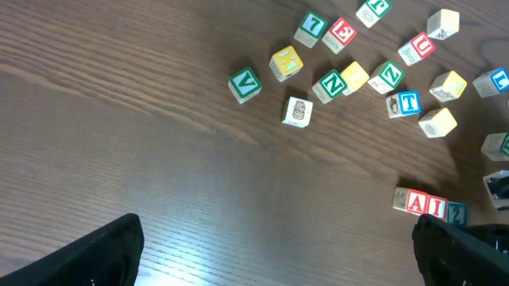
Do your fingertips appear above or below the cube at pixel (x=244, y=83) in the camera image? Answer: below
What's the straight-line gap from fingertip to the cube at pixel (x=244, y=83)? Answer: around 10.2 inches
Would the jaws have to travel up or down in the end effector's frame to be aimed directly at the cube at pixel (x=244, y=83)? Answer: down
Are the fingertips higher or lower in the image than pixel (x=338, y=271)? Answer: higher
